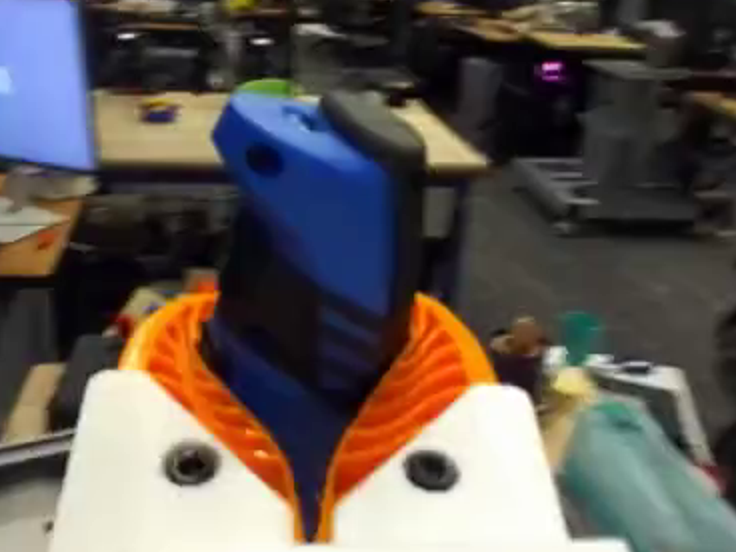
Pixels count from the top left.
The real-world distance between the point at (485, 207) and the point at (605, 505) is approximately 387 cm.
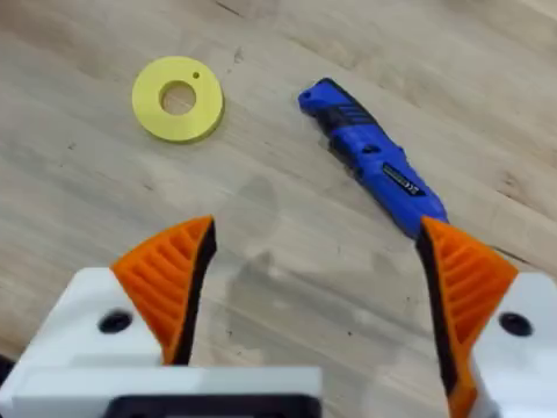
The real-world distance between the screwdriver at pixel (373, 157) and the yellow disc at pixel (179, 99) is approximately 21 cm.
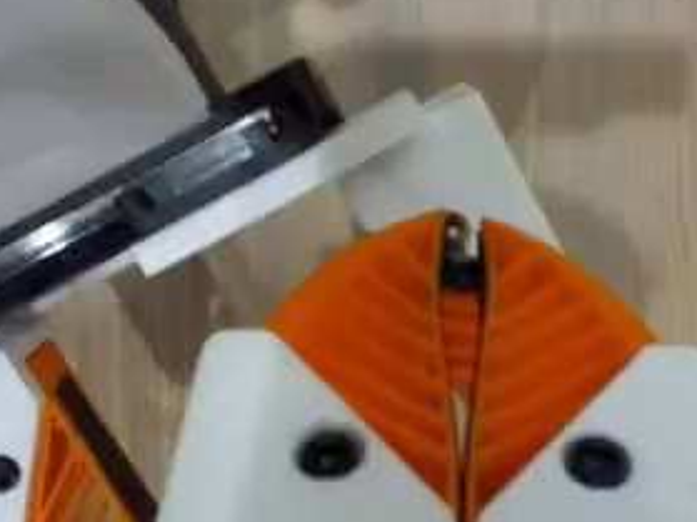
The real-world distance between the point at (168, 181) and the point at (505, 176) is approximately 8 cm.
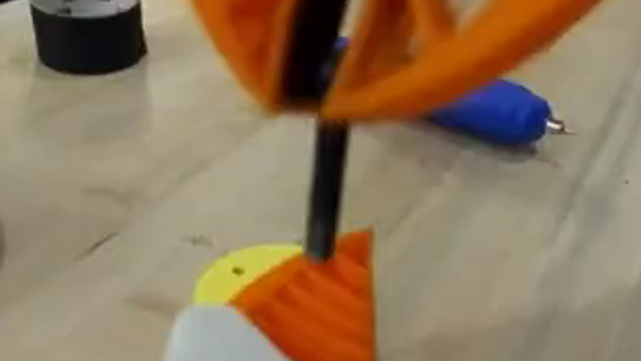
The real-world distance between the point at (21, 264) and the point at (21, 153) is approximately 12 cm.
